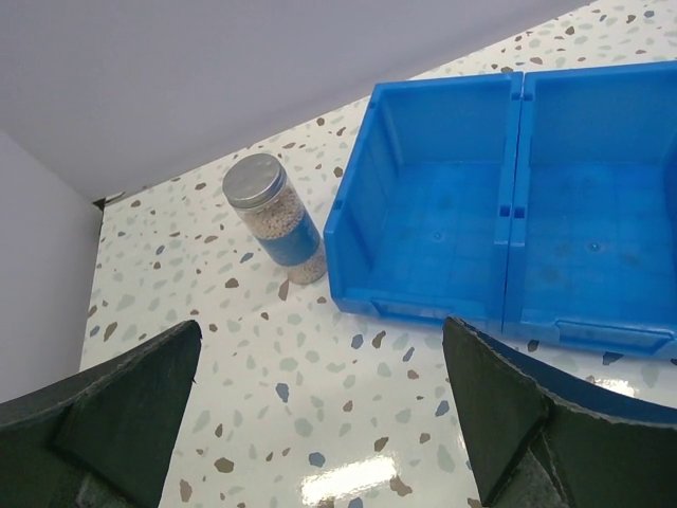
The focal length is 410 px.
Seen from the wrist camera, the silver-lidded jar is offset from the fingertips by six centimetres to the left.
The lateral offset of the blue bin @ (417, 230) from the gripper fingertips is nine centimetres to the right.
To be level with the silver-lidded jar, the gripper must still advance twenty centimetres.
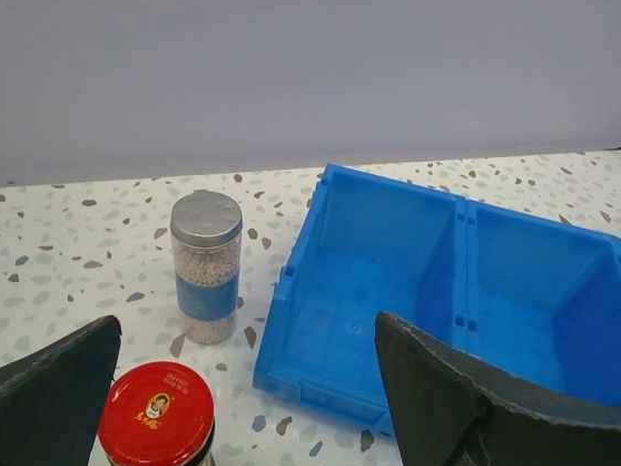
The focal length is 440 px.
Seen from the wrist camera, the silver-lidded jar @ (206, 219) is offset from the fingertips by four centimetres to the left.
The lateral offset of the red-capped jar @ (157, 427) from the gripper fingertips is six centimetres to the left.
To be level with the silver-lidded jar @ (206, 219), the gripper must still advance seventeen centimetres.
